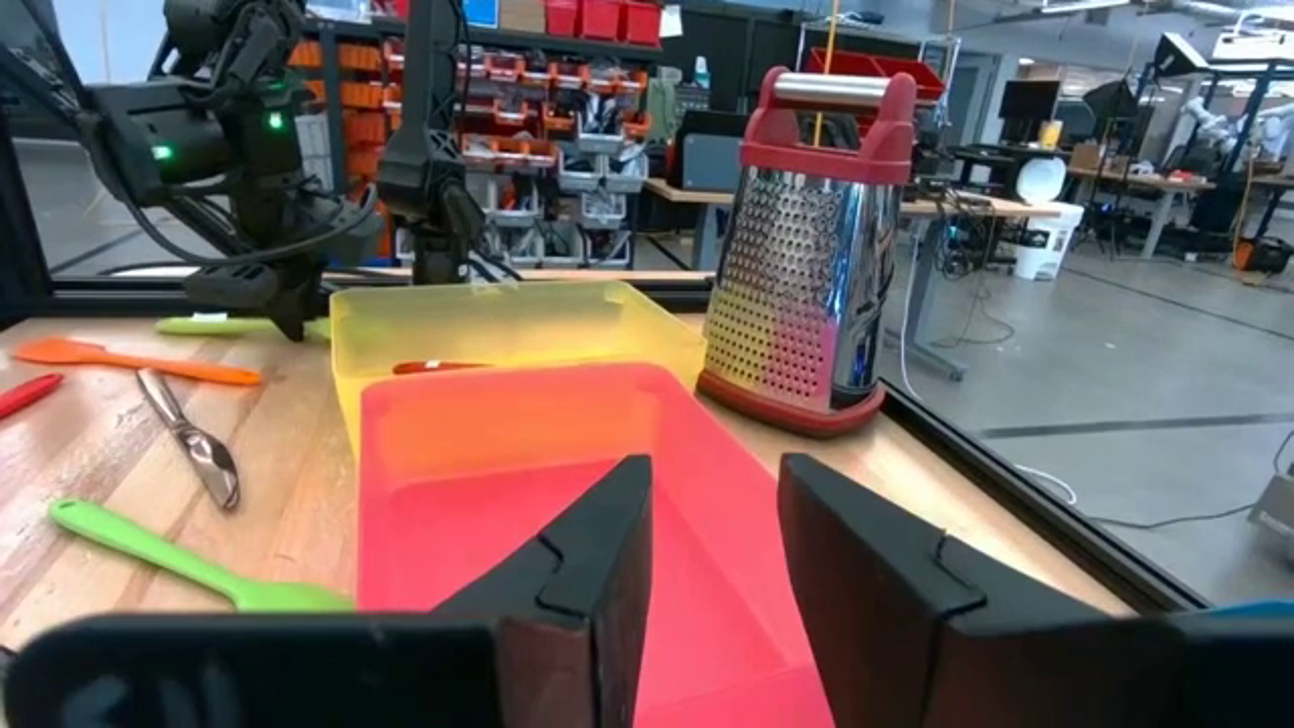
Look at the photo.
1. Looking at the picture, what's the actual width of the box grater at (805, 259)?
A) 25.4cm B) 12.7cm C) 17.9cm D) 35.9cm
B
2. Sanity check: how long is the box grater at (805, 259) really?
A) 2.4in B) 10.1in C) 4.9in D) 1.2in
B
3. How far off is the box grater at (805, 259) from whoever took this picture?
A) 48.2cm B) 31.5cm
A
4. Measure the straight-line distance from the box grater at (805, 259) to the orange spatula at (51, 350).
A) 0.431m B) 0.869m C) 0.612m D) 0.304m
C
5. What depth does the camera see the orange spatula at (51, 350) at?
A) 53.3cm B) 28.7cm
A
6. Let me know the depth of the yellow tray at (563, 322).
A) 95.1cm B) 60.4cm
B
